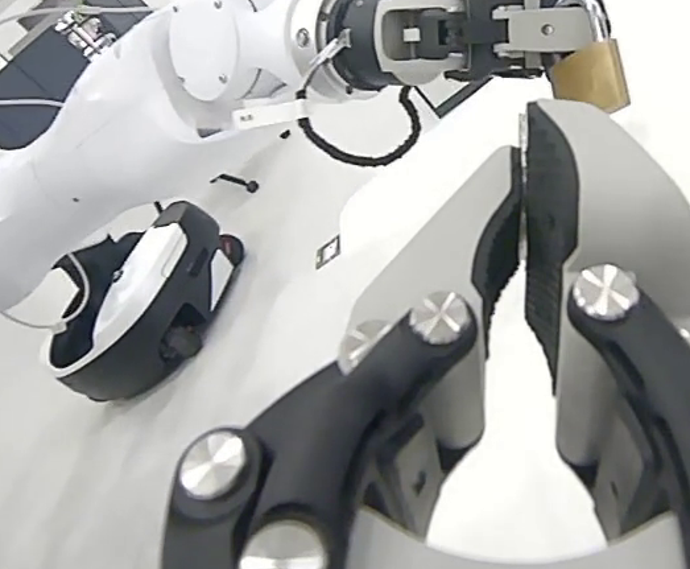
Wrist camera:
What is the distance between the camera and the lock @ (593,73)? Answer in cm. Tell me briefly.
The lock @ (593,73) has a depth from the camera of 28.2 cm.
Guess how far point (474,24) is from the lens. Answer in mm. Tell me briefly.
From the viewpoint of this photo, point (474,24) is 291 mm away.
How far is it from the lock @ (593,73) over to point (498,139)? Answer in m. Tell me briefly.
Straight-line distance, the lock @ (593,73) to point (498,139): 0.268 m.
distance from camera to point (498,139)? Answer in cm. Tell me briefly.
Looking through the camera, point (498,139) is about 54.8 cm away.
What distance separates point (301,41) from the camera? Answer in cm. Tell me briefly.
Point (301,41) is at a depth of 36.6 cm.
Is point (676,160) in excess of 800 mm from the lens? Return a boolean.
false
